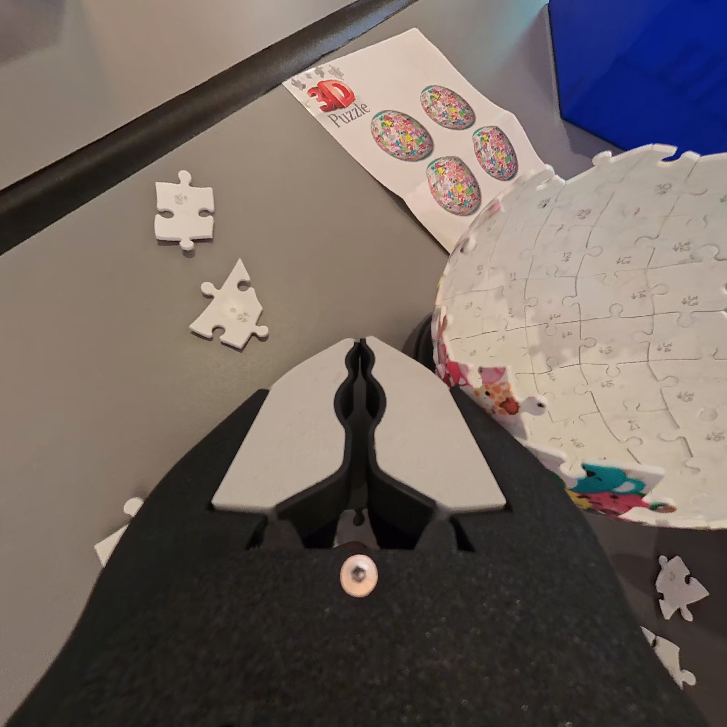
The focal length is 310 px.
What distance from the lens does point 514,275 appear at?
13.5cm

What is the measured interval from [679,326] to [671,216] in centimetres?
4.6

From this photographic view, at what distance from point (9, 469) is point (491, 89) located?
15.21 inches

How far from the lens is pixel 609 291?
0.14 m

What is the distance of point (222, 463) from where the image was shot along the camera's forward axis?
7.2 centimetres

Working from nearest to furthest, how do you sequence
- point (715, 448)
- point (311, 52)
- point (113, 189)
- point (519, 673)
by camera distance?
point (519, 673) → point (715, 448) → point (113, 189) → point (311, 52)

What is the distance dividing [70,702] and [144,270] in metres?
0.14

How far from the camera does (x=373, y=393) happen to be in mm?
101

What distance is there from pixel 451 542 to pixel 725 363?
0.14 metres

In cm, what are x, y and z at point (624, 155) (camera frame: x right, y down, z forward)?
(9.4, -7.5, 11.0)

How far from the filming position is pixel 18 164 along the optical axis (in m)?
0.13

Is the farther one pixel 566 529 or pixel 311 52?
pixel 311 52

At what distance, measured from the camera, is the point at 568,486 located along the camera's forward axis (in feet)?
0.27

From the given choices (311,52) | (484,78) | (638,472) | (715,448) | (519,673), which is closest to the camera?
(519,673)

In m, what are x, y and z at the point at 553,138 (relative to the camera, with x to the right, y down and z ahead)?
(0.167, -0.198, 0.268)

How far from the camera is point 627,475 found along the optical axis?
72 millimetres

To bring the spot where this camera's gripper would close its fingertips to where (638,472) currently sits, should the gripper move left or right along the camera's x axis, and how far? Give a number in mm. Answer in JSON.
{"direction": "right", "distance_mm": 64}

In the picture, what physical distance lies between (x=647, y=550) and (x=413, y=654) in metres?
0.23

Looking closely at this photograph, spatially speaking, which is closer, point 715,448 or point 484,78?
point 715,448

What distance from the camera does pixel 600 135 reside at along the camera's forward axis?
29.0 centimetres

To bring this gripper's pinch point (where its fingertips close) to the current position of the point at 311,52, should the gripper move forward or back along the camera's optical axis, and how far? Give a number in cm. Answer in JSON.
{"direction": "forward", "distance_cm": 6.1}

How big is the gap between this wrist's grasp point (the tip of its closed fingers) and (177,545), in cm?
10.2

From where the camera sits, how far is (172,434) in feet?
0.41

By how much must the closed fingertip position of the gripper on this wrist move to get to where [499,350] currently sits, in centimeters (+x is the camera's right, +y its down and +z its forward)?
(6.6, 0.3, 0.2)

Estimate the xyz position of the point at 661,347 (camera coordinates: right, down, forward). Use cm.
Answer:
(13.1, -0.7, 13.4)

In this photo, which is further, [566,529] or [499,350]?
[499,350]

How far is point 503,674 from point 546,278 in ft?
0.47
